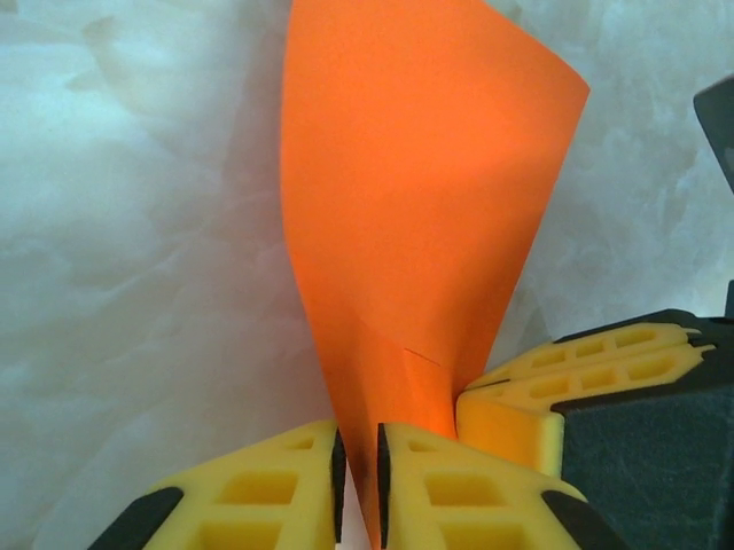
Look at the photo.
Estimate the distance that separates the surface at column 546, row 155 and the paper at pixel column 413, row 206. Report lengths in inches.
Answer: 2.4
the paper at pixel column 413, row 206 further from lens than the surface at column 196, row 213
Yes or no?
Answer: Yes
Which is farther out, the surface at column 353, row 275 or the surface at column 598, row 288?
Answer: surface at column 598, row 288
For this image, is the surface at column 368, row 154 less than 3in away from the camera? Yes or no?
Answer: No
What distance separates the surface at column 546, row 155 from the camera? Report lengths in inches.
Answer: 6.3
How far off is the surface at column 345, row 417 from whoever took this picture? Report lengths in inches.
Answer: 4.4
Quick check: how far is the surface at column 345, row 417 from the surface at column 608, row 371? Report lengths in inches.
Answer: 2.6
